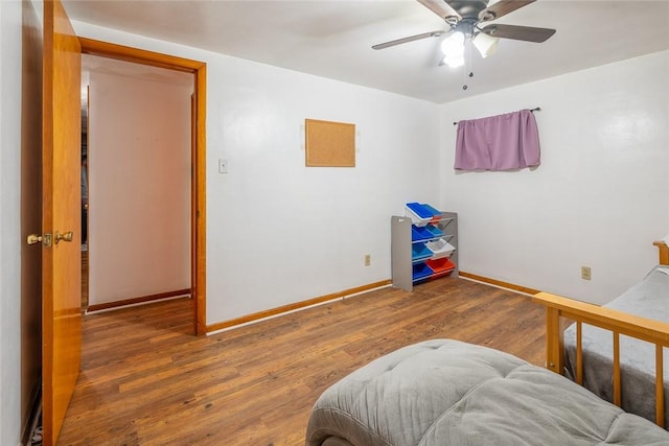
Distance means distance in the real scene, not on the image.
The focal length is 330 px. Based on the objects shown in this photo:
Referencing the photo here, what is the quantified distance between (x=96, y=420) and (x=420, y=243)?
316 cm

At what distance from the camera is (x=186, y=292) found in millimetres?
3586

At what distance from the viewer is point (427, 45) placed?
2398 mm

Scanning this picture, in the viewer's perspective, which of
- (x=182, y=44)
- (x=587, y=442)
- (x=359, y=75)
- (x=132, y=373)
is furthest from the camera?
(x=359, y=75)

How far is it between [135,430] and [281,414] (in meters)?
0.68

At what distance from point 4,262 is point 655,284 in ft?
10.8

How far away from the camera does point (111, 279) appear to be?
314 centimetres

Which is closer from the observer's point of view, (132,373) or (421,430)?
(421,430)

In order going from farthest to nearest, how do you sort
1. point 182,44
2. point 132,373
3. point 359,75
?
point 359,75 → point 182,44 → point 132,373

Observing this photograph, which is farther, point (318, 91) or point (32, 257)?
point (318, 91)

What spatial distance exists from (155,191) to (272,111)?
154cm

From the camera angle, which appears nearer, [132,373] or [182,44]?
[132,373]

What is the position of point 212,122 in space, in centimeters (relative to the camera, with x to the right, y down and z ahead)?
(-94, -77, 256)

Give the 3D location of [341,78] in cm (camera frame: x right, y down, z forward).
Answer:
(7, -138, 319)

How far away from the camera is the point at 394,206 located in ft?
12.5

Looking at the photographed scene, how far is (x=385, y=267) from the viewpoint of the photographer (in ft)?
12.3

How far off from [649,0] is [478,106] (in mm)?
1981

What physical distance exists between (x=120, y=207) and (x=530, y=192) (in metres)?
4.09

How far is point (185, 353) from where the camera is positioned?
2.30m

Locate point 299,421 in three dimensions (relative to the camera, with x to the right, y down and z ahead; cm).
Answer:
(-17, 98, 165)

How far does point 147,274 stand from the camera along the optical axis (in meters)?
3.35

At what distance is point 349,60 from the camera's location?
2705 mm

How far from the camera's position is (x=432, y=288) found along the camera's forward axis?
3.69 m
